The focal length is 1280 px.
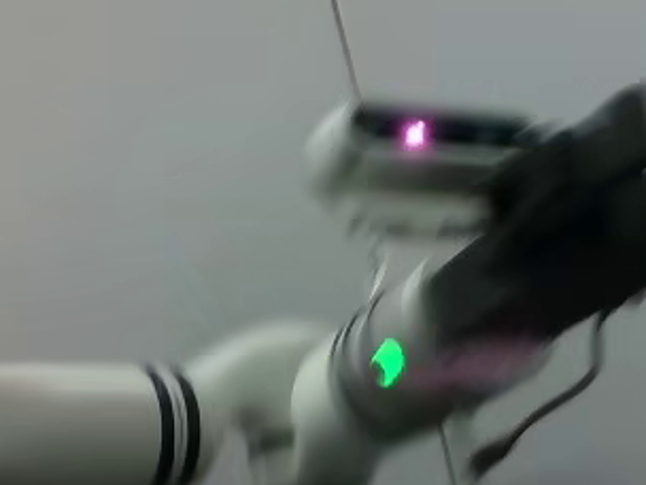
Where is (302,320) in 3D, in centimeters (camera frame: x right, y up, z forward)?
(-1.3, -4.8, 80.3)

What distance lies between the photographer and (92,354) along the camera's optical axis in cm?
78.4

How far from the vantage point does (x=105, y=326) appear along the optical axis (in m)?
0.786

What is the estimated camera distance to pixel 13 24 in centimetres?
80.7

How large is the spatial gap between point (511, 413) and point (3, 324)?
316 mm

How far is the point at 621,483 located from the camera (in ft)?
2.689

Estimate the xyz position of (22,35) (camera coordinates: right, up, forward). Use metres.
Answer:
(-0.178, 0.123, 0.807)

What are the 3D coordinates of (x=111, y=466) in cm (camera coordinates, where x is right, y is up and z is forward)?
(-8.4, -9.0, 52.1)

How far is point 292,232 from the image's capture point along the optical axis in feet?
2.649

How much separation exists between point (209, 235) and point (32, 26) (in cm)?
16.1

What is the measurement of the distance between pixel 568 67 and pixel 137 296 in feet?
1.039

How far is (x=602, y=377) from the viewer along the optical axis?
0.828m

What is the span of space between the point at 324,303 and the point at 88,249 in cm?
14.4

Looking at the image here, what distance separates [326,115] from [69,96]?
154 millimetres

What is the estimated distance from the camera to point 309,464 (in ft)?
1.835

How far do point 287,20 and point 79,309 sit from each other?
0.221 metres

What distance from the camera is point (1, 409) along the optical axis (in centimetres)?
49.8

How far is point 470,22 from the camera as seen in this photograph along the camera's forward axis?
2.765ft
